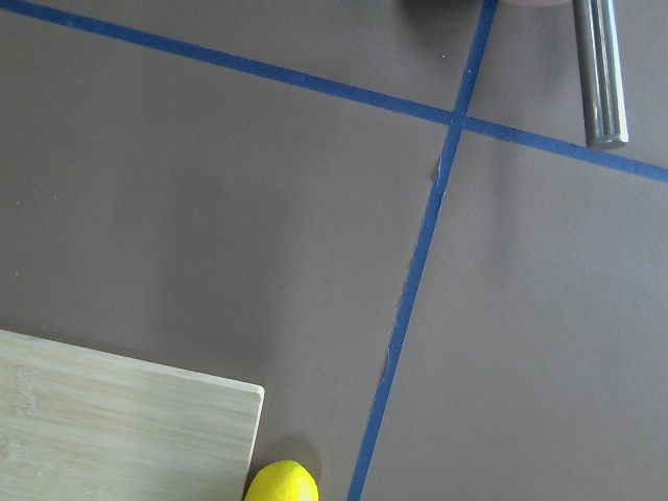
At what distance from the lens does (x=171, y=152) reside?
1.170 ft

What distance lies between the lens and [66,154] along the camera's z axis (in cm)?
35.6

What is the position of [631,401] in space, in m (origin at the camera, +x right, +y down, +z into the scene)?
(0.230, 0.118, 0.373)

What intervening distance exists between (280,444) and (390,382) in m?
0.098

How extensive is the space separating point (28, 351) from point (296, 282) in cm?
20.2

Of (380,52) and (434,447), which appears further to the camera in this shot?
(434,447)

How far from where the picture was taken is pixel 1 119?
0.354 metres

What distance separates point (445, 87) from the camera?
1.161 ft

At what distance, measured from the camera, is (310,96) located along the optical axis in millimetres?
354

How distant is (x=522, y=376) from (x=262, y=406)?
20.1 centimetres

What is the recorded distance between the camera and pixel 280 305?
36.6 cm

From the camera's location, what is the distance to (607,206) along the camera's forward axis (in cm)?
36.1

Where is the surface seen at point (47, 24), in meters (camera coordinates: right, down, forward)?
(-0.209, -0.163, 0.349)

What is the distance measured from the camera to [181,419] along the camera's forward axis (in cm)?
35.8

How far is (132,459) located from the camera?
1.179 feet

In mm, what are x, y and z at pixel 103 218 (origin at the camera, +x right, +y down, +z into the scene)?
(-173, -23, 360)

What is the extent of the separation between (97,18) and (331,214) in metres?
0.221

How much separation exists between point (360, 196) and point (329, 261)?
0.054 meters

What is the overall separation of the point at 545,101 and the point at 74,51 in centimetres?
34.7
